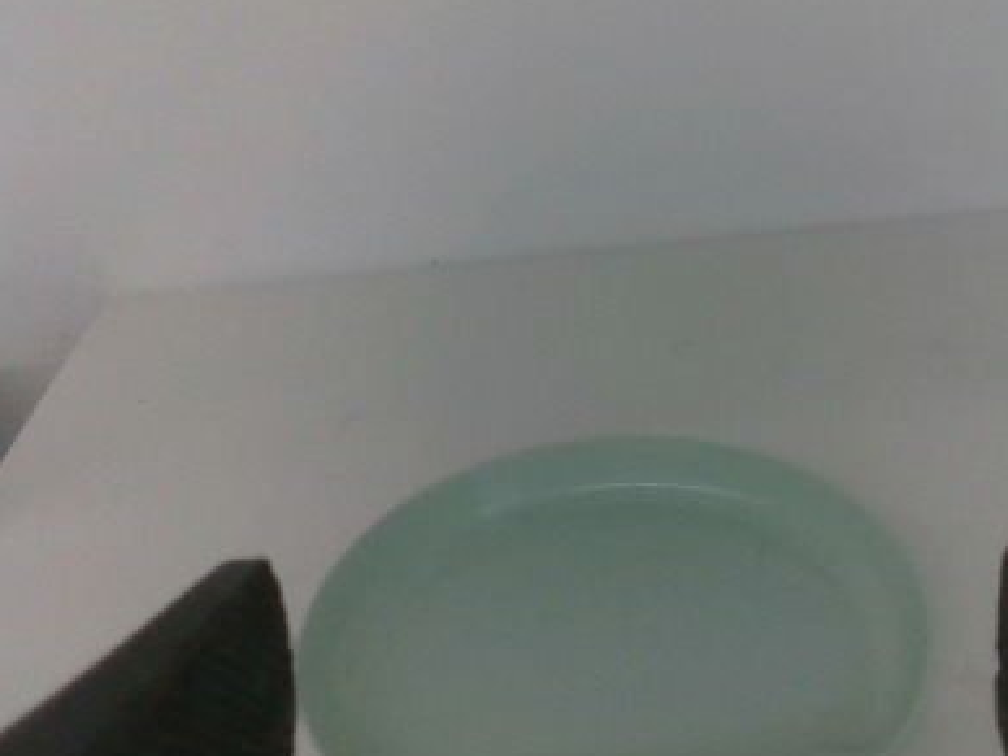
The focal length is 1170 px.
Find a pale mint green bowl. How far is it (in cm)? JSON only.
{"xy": [619, 622], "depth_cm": 37.4}
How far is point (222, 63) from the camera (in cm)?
59.7
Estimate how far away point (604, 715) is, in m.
0.34
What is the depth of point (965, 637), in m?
0.36
